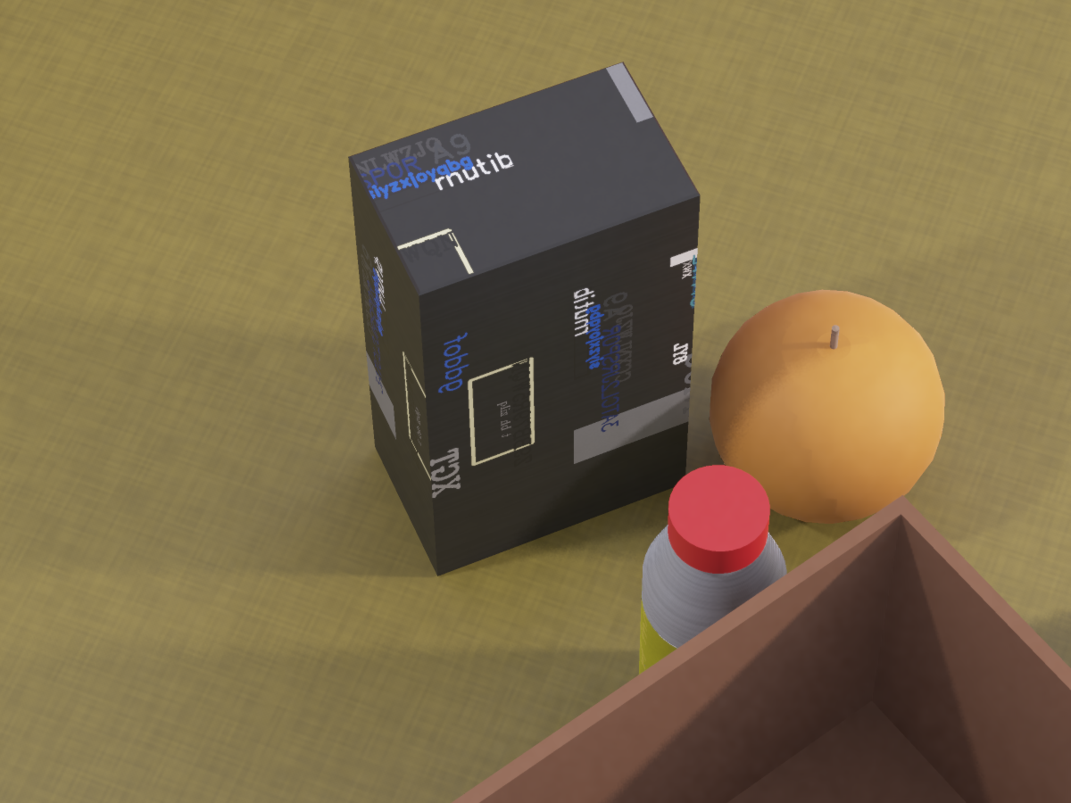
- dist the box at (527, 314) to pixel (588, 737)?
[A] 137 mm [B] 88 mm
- A
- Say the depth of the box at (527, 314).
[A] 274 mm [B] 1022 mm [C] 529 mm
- B
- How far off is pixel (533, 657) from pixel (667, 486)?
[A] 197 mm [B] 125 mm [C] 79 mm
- C
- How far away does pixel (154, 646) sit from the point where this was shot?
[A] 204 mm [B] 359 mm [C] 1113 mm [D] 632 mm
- C
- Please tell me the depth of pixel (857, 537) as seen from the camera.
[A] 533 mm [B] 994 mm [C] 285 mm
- B
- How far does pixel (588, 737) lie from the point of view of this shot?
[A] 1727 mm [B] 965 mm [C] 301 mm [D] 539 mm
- B
